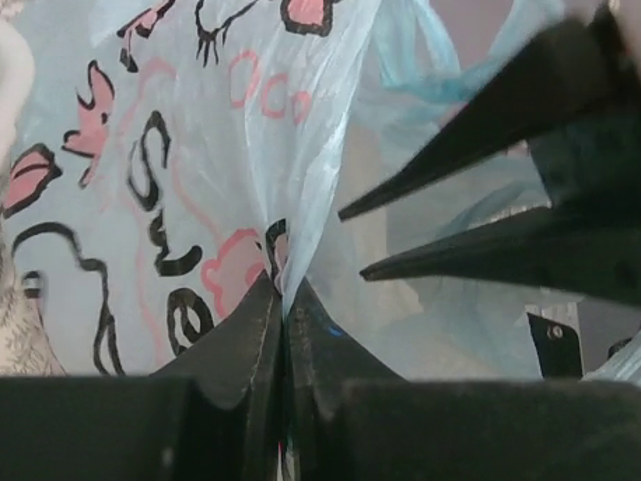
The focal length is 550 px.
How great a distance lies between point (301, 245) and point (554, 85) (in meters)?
0.073

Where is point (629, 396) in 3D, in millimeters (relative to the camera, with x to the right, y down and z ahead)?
(19, 10, 36)

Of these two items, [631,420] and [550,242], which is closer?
[631,420]

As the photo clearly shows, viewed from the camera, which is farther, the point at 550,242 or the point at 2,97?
the point at 2,97

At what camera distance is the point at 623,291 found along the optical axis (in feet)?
0.470

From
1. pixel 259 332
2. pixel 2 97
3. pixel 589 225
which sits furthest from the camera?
pixel 2 97

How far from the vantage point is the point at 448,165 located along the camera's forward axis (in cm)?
17.7

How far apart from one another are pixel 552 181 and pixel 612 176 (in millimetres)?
32

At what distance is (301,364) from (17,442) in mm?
56

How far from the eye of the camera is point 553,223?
0.166 metres

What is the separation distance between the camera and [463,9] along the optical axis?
44.9 cm

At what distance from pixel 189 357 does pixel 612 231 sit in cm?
10.8

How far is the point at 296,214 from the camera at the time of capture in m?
0.124

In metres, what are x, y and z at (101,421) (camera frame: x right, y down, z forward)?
(-0.013, 0.011, 0.032)

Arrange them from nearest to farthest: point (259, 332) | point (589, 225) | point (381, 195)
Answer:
point (259, 332) < point (589, 225) < point (381, 195)

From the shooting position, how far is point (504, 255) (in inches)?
6.75

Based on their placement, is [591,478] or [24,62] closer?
[591,478]

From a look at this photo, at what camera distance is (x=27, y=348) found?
314mm

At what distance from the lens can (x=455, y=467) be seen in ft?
0.104

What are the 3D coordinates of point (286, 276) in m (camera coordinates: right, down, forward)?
(-0.008, 0.008, 0.121)

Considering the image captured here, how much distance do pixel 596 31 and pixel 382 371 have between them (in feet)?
0.339

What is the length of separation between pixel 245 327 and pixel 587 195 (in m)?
0.120

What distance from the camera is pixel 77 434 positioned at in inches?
1.24
